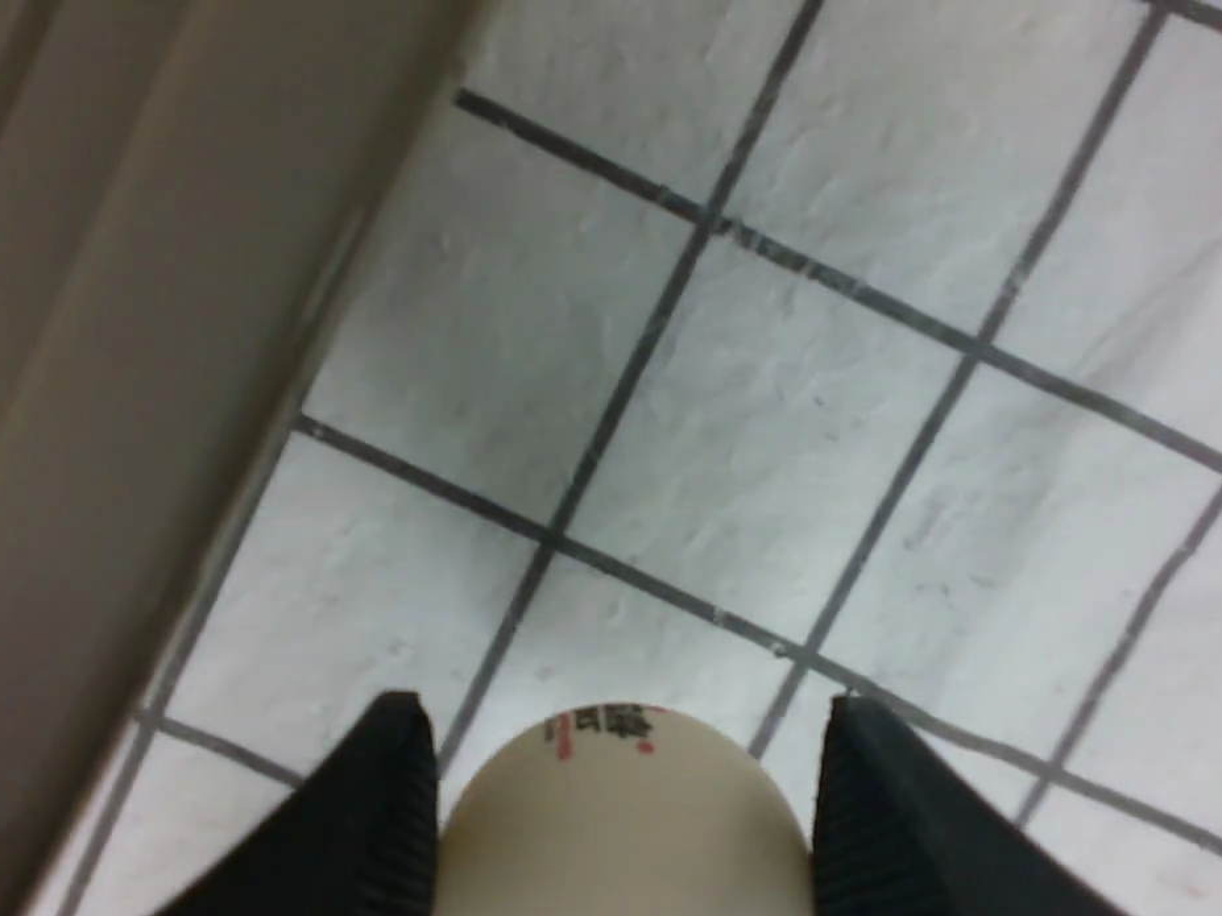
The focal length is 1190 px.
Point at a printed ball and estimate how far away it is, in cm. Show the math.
Position in the image: (624, 841)
Opposite edges: (447, 826), (798, 826)
Span in the image = 798 - 447 = 351 px
True span ≈ 3.1 cm
Depth = focal length · true span / span in the image = 1190 · 3.1 / 351 = 10.5 cm
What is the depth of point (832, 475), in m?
0.154
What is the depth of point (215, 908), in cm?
7.8
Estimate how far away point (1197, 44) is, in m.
0.144
